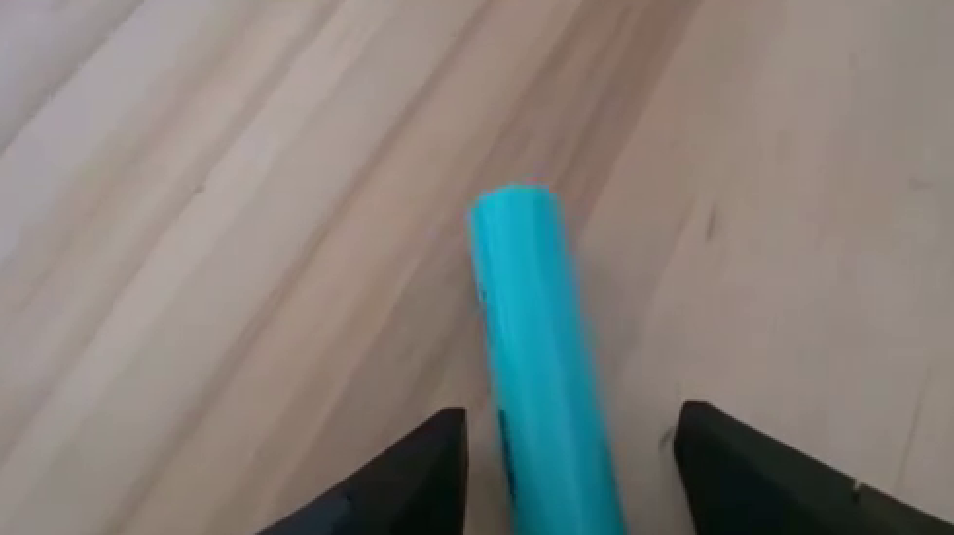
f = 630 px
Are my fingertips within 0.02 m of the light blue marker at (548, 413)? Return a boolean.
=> False
